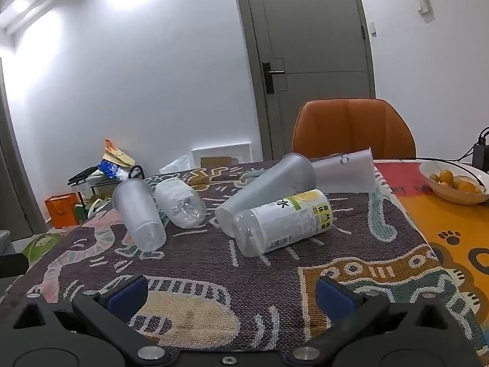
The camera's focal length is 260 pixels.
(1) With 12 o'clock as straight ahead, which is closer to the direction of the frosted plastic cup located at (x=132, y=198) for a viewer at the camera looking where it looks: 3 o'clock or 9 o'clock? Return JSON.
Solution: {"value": "9 o'clock"}
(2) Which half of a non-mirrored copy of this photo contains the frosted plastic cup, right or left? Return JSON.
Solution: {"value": "left"}
